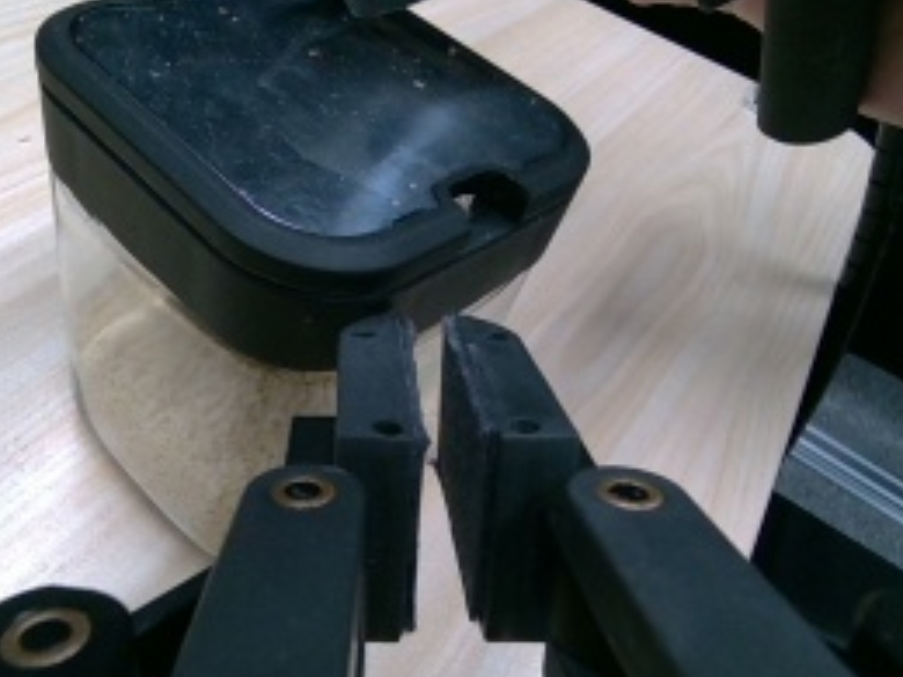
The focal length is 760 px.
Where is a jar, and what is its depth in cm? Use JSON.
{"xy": [317, 178], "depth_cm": 11.1}
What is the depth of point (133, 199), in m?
0.110
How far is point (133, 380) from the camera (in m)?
0.140
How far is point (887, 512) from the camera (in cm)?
112.0
